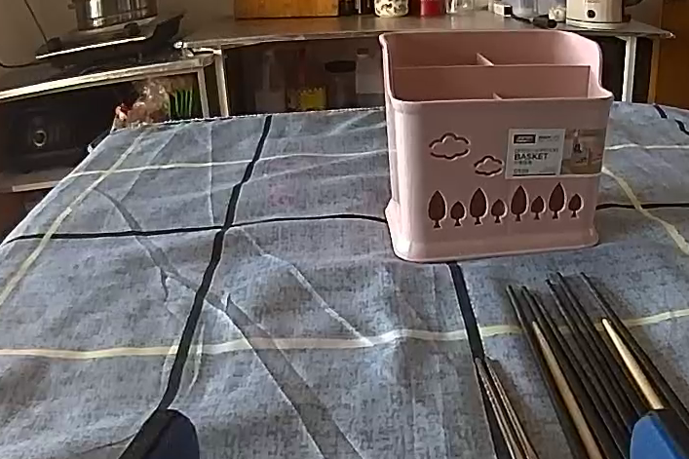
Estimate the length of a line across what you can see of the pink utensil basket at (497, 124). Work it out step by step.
Physical span ≈ 14.5 cm
Edge pixels: (389, 147), (604, 141)
Span in pixels = √((604 - 389)² + (147 - 141)²) = 215 px
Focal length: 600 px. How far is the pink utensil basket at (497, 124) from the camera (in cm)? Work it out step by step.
Distance from the camera = focal length · physical span / span in pixels = 600 · 14.5 / 215 = 40.5 cm
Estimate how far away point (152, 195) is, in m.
0.511
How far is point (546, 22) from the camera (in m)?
1.309
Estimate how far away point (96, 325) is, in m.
0.335
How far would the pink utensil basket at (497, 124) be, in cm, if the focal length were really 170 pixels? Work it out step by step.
Distance from the camera = focal length · physical span / span in pixels = 170 · 14.5 / 215 = 11.5 cm
